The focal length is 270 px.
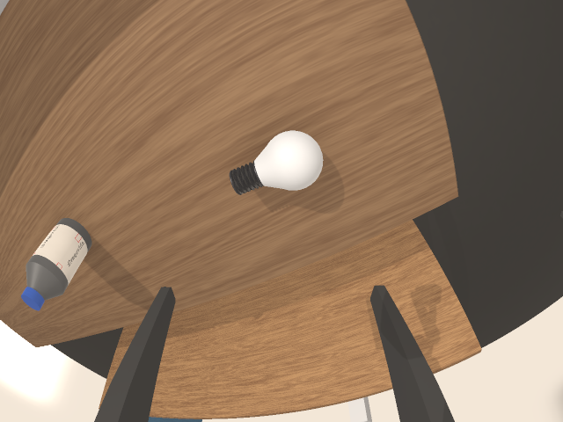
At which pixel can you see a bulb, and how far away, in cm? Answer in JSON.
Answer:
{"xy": [281, 164], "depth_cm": 21.9}

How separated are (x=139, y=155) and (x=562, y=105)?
2.231m

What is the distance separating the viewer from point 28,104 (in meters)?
0.204

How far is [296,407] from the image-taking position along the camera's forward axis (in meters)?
0.517

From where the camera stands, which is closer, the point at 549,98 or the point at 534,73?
the point at 534,73

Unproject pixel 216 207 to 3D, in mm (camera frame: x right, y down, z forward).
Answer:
(-73, -4, 301)

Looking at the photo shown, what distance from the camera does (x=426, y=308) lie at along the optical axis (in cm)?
54.8

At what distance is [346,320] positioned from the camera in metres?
0.640

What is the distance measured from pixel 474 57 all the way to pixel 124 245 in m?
1.515

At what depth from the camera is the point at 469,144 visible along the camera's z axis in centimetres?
120.7

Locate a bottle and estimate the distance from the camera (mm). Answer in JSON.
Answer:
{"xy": [55, 262], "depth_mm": 248}

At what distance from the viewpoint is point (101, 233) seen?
318 millimetres

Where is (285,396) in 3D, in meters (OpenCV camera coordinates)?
(0.013, 0.446, 0.550)

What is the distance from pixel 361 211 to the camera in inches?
12.28

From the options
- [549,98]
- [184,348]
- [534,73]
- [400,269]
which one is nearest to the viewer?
[400,269]

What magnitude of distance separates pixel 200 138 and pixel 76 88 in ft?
0.493

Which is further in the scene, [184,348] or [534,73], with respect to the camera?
[534,73]

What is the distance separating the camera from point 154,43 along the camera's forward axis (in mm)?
194

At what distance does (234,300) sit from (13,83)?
861 millimetres
